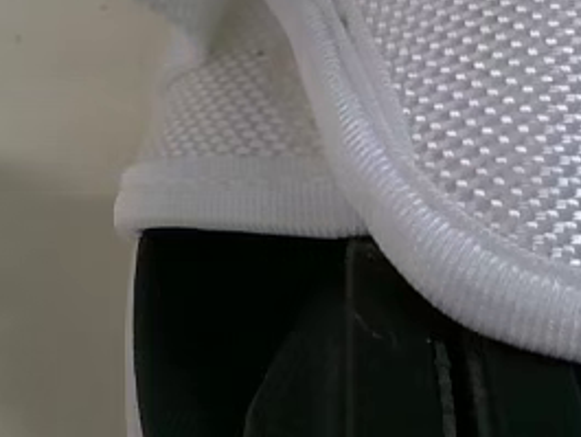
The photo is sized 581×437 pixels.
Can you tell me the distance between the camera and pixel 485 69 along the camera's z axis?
0.072 metres

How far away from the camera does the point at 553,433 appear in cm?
5.8

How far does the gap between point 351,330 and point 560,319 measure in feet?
0.053

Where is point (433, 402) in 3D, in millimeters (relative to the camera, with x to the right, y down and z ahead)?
(10, 13, 61)

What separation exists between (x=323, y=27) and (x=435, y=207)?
0.024m

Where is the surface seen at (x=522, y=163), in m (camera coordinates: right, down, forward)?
(0.018, -0.004, 0.067)

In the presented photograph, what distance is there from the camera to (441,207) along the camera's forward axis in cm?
6.8

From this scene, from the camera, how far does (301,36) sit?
84mm

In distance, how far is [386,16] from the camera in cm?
7.9

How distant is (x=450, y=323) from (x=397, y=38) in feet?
0.087

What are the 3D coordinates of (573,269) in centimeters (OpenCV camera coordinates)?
(2.1, 0.4, 6.3)

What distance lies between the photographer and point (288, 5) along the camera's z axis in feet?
0.283

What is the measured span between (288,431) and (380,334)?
10 millimetres

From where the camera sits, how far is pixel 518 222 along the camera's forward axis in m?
0.065

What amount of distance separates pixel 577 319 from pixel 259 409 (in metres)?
0.025

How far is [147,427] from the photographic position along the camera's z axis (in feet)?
0.331

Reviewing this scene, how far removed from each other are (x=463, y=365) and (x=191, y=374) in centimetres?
4.4

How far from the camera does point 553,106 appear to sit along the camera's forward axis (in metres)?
0.068
